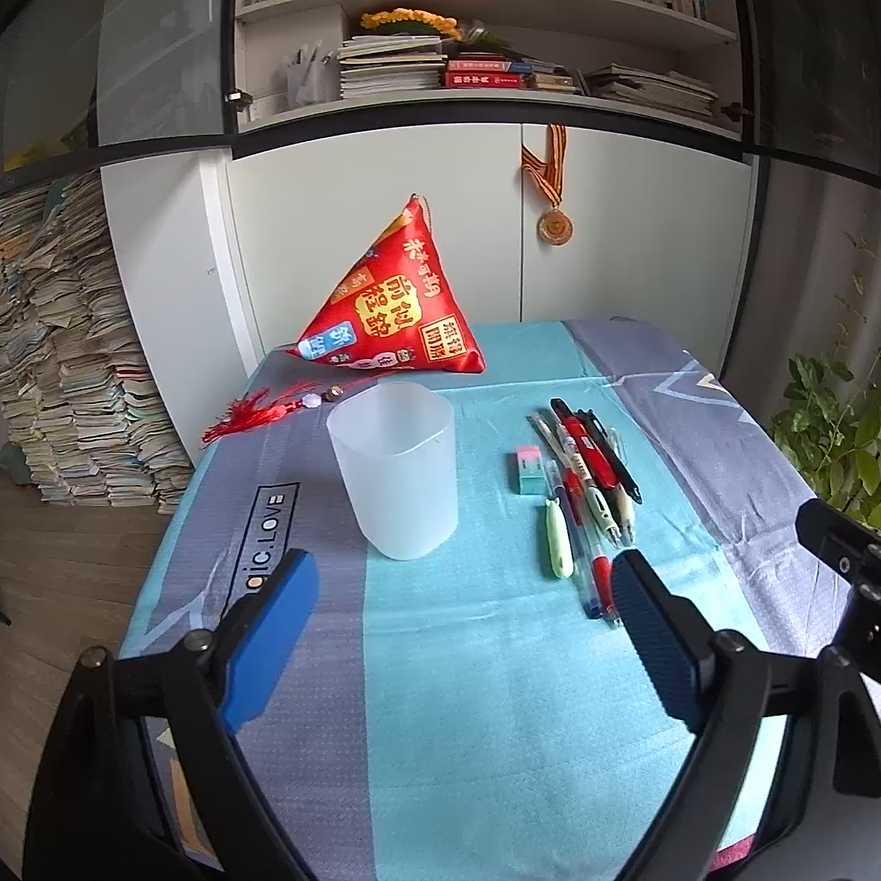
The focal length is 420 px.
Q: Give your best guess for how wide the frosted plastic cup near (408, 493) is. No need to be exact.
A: Just about 7 cm.
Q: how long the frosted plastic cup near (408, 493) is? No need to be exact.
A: Approximately 11 cm.
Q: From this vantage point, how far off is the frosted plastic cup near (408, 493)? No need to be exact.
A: The frosted plastic cup near (408, 493) sits about 23 cm away.
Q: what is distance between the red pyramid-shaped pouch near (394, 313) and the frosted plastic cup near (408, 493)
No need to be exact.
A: 23 cm or so.
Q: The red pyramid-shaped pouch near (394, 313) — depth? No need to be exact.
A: Somewhere near 40 cm.
